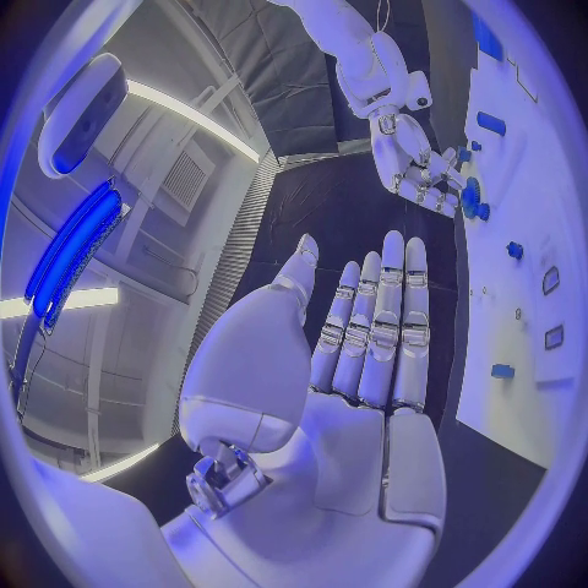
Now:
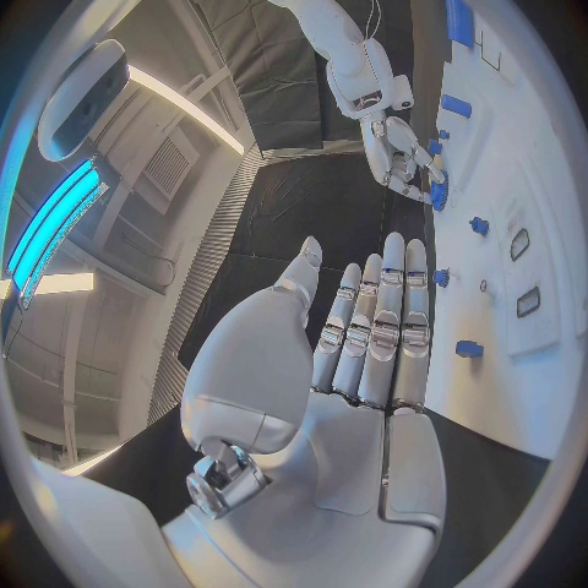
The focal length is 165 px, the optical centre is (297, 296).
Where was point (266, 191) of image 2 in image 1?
[285, 198]
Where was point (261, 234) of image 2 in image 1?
[282, 242]
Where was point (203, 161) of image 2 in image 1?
[220, 171]
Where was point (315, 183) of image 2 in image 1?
[334, 186]
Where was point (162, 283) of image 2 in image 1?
[185, 293]
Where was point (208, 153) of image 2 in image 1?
[224, 163]
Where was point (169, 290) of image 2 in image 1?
[192, 299]
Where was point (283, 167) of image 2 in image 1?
[300, 172]
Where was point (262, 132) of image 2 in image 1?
[277, 139]
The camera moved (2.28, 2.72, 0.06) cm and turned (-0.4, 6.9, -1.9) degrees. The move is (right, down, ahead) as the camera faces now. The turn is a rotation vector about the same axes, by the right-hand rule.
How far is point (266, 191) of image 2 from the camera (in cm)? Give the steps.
Same point in image 1: (285, 198)
Lens distortion: too large to triangulate
Depth by eye ≈ 118.2 cm
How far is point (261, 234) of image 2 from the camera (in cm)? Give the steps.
Same point in image 1: (282, 242)
Lens distortion: too large to triangulate
Depth by eye ≈ 106.4 cm
